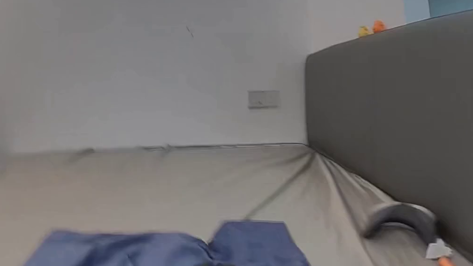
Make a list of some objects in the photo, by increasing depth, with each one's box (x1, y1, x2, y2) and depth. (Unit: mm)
- white plastic object: [425, 238, 453, 260], 420 mm
- white wall socket: [248, 90, 280, 109], 1473 mm

